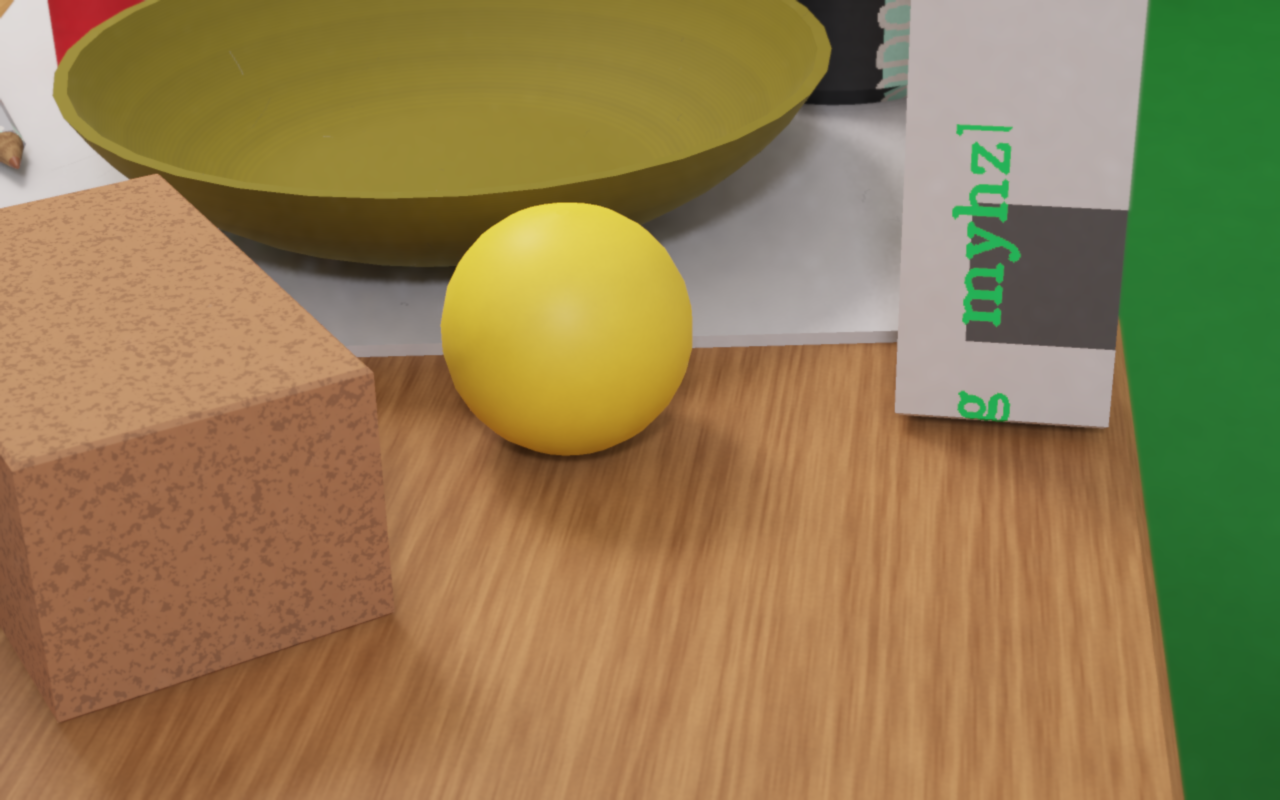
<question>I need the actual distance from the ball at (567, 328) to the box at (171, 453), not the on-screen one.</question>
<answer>approx. 7.7 centimetres</answer>
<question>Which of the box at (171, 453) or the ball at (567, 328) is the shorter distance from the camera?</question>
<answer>the box</answer>
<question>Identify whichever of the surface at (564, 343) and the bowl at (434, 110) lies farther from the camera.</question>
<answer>the bowl at (434, 110)</answer>
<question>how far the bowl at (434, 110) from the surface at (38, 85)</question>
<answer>approx. 11.2 centimetres</answer>
